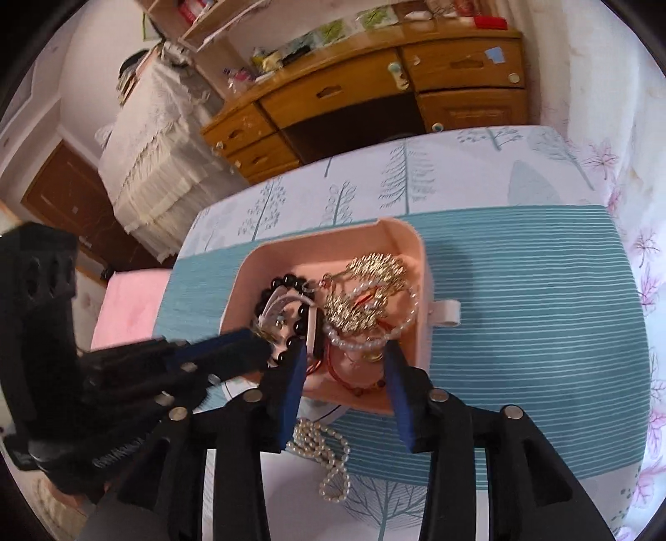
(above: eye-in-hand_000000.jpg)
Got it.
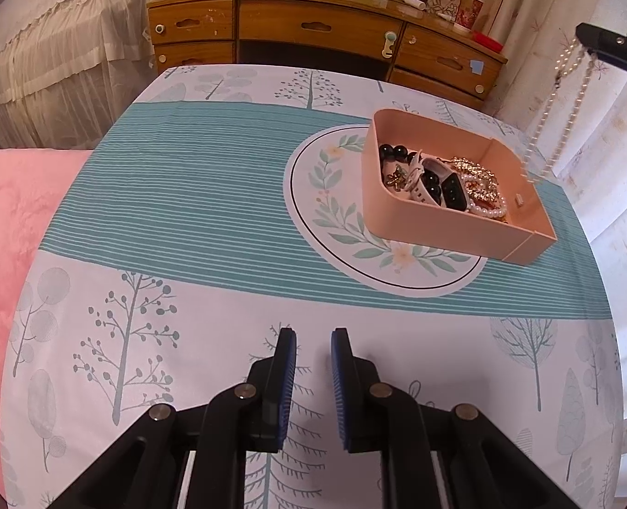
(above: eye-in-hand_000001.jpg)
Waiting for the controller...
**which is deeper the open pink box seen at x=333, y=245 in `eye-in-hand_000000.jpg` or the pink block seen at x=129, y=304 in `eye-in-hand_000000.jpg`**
The pink block is further.

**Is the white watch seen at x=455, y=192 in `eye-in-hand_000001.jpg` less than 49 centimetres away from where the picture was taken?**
Yes.

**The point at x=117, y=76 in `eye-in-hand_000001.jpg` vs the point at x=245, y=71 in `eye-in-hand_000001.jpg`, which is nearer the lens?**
The nearer one is the point at x=245, y=71 in `eye-in-hand_000001.jpg`.

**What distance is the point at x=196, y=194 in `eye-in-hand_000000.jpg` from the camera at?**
Its depth is about 106.0 centimetres.

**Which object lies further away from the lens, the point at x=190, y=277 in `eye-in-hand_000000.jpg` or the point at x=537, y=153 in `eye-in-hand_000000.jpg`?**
Looks like the point at x=190, y=277 in `eye-in-hand_000000.jpg`.

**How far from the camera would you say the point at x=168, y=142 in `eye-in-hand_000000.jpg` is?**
Roughly 83.3 centimetres.

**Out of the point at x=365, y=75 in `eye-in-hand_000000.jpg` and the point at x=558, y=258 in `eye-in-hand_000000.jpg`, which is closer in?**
The point at x=558, y=258 in `eye-in-hand_000000.jpg` is nearer.

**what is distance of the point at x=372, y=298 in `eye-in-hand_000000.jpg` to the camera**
Maybe 20.9 centimetres.

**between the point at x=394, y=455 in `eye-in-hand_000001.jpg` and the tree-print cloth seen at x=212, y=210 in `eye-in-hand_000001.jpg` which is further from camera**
The farther one is the tree-print cloth seen at x=212, y=210 in `eye-in-hand_000001.jpg`.

